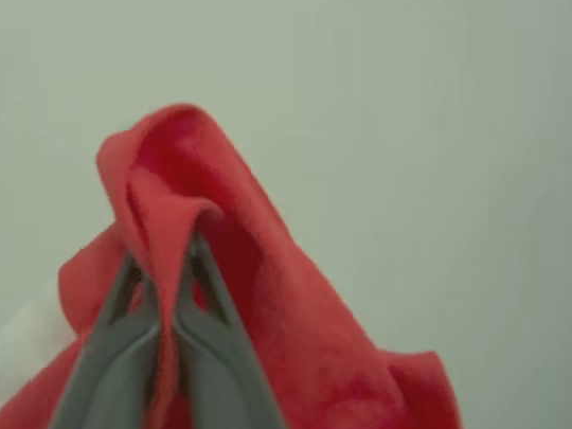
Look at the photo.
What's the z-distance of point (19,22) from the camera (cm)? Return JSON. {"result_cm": 35.1}
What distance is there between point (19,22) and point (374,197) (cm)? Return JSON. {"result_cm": 39.0}
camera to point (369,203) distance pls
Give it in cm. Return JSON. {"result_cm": 58.9}
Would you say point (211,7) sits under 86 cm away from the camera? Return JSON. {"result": true}
